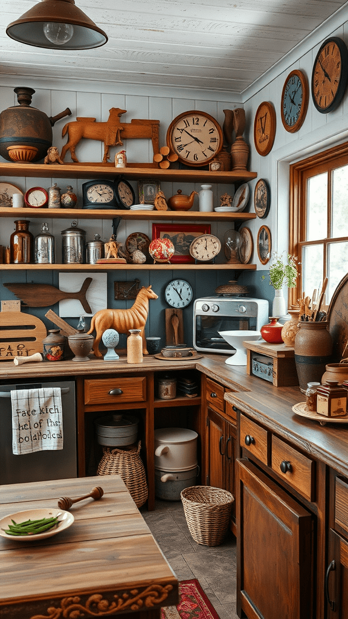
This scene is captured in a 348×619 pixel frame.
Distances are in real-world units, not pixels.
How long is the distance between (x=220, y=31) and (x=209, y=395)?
6.73 feet

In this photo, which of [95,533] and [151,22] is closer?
[95,533]

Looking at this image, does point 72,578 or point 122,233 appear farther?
point 122,233

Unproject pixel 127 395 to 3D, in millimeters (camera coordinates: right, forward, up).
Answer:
(-285, 3215, -524)

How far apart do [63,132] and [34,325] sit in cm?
135

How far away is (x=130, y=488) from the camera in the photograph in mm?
3154

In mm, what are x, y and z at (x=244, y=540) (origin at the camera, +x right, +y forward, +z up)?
(278, 2068, -902)

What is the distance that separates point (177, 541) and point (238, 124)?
108 inches

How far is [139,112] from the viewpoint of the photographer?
3779 millimetres

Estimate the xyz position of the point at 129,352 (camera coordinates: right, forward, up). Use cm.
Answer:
(-28, 329, -27)

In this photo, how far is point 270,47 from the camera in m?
3.05

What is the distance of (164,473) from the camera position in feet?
11.0

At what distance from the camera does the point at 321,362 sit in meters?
2.10

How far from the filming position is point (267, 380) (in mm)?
2492

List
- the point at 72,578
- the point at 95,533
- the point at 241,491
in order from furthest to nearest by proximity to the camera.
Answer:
the point at 241,491, the point at 95,533, the point at 72,578

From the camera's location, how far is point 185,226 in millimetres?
3883

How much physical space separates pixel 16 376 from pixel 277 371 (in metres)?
1.51

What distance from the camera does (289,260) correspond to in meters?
3.25

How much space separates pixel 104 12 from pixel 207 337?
1.99 metres

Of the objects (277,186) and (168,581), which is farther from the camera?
(277,186)

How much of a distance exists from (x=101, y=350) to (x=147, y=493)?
104 centimetres

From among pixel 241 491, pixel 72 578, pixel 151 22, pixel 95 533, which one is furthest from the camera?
pixel 151 22

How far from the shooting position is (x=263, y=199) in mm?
3553
